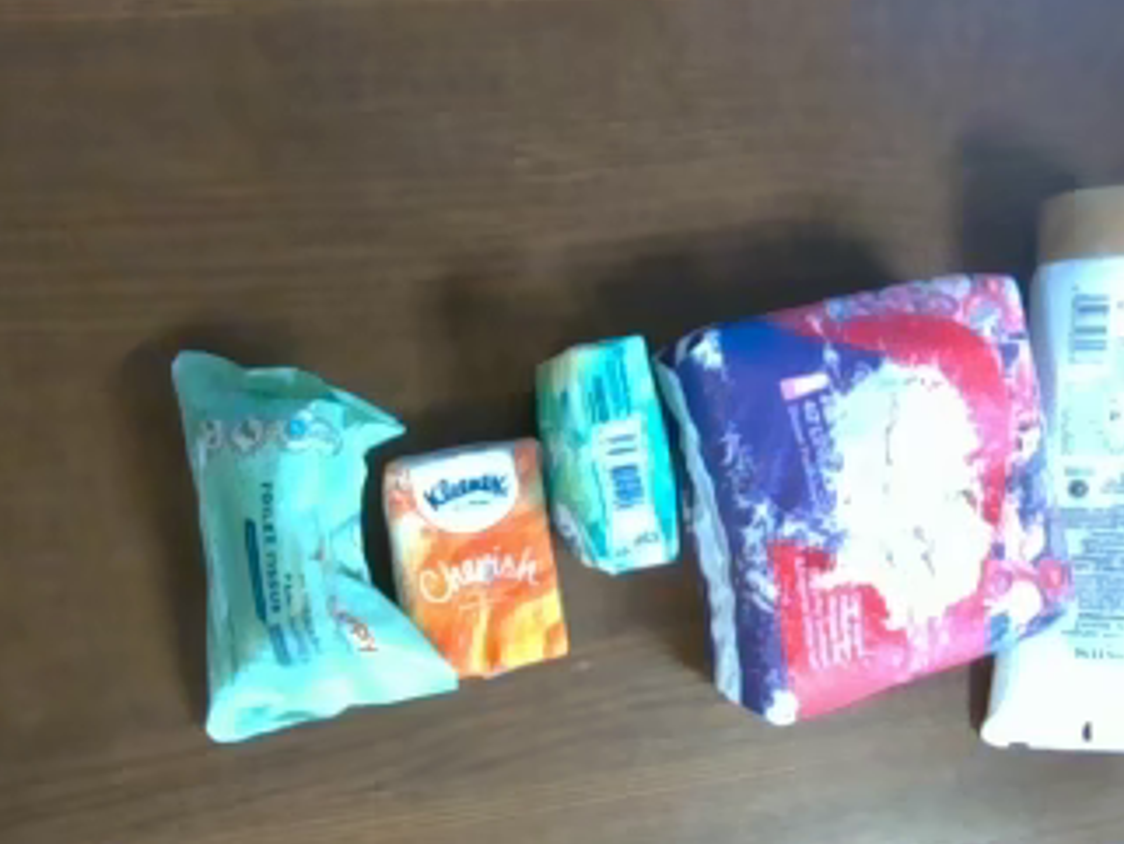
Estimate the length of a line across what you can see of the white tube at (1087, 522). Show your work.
Physical span ≈ 21.1 cm
Edges: (1087, 190), (1087, 747)
Span in pixels = 747 - 190 = 557 px
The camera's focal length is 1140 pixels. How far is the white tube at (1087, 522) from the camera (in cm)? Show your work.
Depth = focal length · physical span / span in pixels = 1140 · 21.1 / 557 = 43.2 cm
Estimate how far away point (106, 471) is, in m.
0.381
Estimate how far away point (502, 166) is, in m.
0.406
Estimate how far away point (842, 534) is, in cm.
36.7
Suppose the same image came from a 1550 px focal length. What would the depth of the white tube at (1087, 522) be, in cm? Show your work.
Depth = focal length · physical span / span in pixels = 1550 · 21.1 / 557 = 58.7 cm
